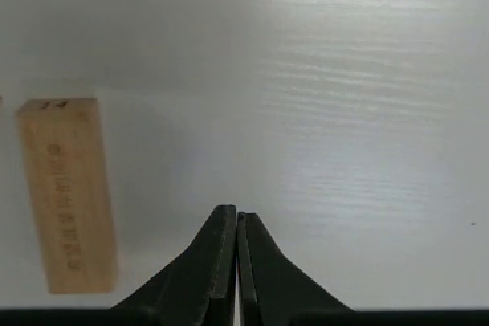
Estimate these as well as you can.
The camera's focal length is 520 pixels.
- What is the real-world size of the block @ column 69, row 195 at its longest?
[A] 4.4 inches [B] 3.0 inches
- B
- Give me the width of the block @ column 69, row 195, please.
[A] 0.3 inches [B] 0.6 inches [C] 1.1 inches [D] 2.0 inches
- C
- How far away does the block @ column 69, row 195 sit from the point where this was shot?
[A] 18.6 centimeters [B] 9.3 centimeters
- A
